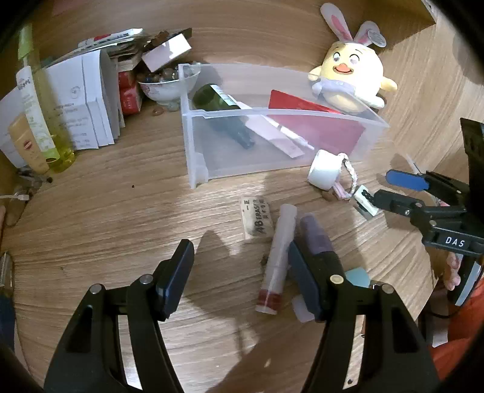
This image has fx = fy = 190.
[request] I need the width of the small labelled block @ 254,208. Give it in millimetres.
[reply] 24 millimeters
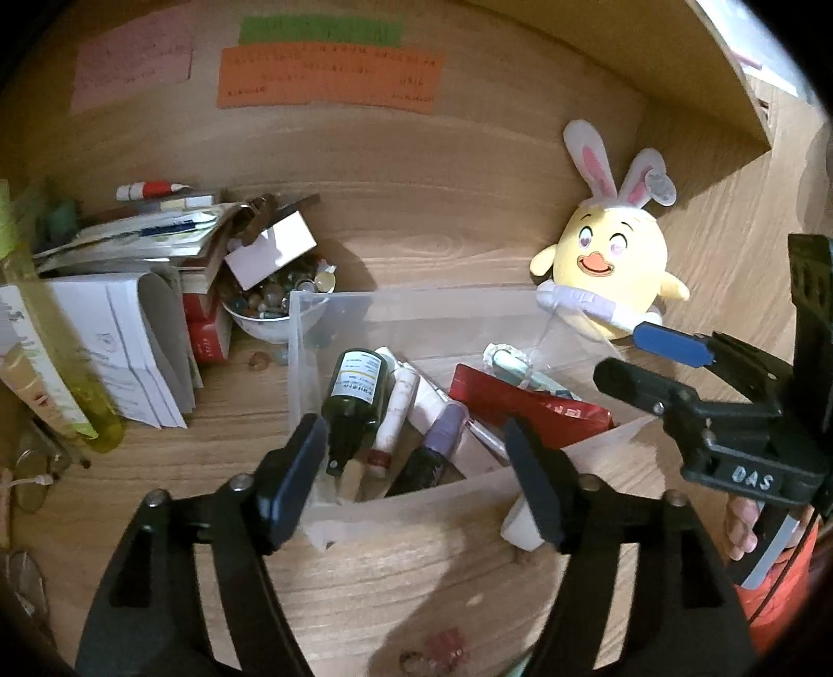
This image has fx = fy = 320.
[request] I need the width of the dark bottle @ 354,405. Give it in millimetres.
[reply] 40 millimeters
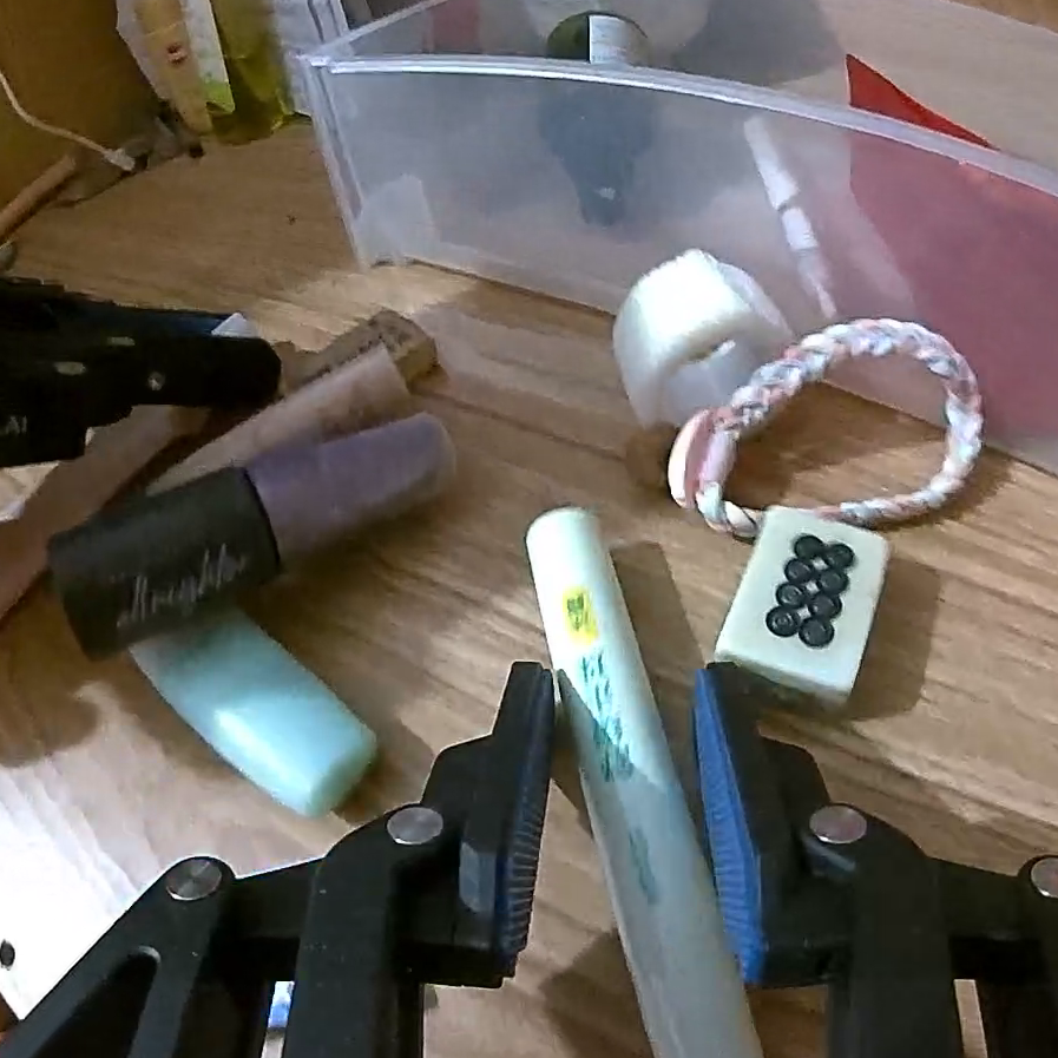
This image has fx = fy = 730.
[request] I need the width of the tape roll @ 697,323. Give it in millimetres.
[reply] 35 millimeters
